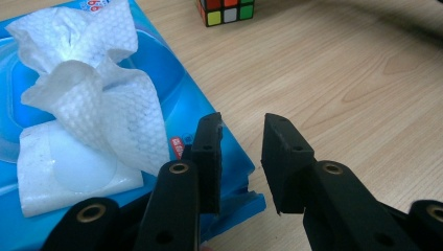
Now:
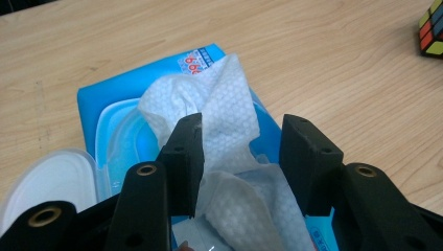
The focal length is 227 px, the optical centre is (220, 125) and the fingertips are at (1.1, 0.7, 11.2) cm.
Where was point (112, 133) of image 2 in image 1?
out of view
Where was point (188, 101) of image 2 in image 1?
[72, 29]
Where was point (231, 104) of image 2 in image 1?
[112, 26]
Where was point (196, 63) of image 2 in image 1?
[99, 5]
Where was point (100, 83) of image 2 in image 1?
out of view
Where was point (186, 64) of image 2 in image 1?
[88, 6]
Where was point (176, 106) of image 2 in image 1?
[58, 32]
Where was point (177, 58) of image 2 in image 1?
[80, 1]
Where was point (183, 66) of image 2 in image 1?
[85, 7]
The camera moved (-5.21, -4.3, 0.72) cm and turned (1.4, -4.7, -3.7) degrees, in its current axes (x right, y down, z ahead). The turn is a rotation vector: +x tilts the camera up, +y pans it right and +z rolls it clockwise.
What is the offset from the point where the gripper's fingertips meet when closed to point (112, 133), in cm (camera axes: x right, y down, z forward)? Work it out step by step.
Match in image 1: out of view, so can't triangulate
Depth ≈ 13.3 cm
Right of the camera = (x − centre x) × depth ÷ focal length = (112 − 220) × 13.3 ÷ 227 = -6.3 cm
Down from the camera = (y − centre y) × depth ÷ focal length = (133 − 125) × 13.3 ÷ 227 = 0.5 cm
Offset = (right, down, depth) − fingertips = (-6.3, 0.5, 13.3) − (1.1, 0.7, 11.2) = (-7.4, -0.2, 2.1) cm
Between the fingers? no
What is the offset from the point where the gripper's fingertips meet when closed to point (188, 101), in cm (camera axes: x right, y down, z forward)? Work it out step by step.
Match in image 1: (72, 29)
Lens distortion: small
With the camera's turn undone = (72, 29) rotated by (-1.4, 4.7, 3.7) degrees = (104, 32)
Shift in x = 104 − 188 = -84 px
Pixels from centre = 104 − 220 = -116 px
Depth = (focal length × move right − pixels from centre × move ahead) ÷ shift = (227 × (-5.21) − (-116) × 0.72) ÷ (-84) = (-1182.67 − (-83.52)) ÷ (-84) = -1099.15 ÷ (-84) = 13.1 cm
Right of the camera = (x − centre x) × depth ÷ focal length = (188 − 220) × 13.1 ÷ 227 = -1.8 cm
Down from the camera = (y − centre y) × depth ÷ focal length = (101 − 125) × 13.1 ÷ 227 = -1.4 cm
Offset = (right, down, depth) − fingertips = (-1.8, -1.4, 13.1) − (1.1, 0.7, 11.2) = (-2.9, -2.1, 1.9) cm
Between the fingers? no
